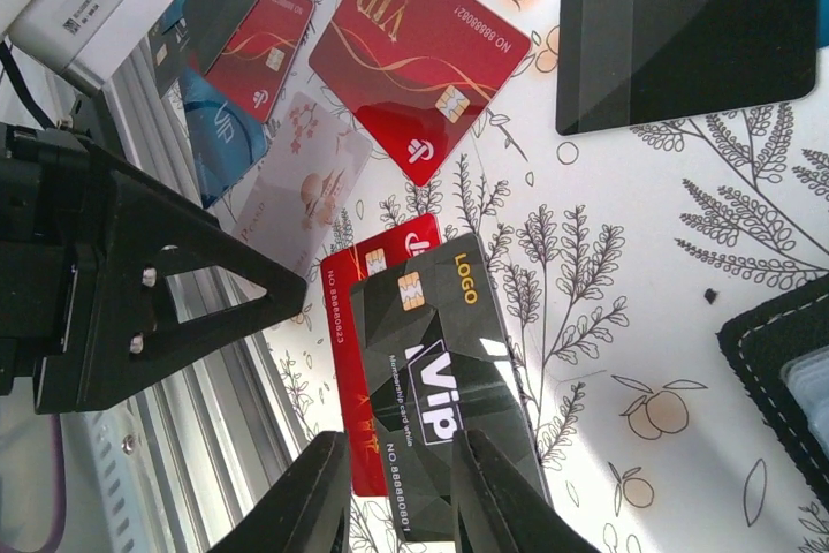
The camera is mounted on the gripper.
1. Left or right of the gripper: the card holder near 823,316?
Right.
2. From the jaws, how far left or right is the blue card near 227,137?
Left: 0.087 m.
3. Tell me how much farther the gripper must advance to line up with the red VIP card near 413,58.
0.111 m.
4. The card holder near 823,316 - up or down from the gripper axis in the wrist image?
Up.
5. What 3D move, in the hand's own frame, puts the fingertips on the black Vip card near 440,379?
Right: 0.010 m, down: 0.020 m, forward: 0.052 m.
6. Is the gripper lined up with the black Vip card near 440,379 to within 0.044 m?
Yes.
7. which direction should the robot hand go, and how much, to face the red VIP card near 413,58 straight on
Right: 0.001 m, up: 0.068 m.
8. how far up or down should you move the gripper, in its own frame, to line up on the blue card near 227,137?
Up: 0.032 m.
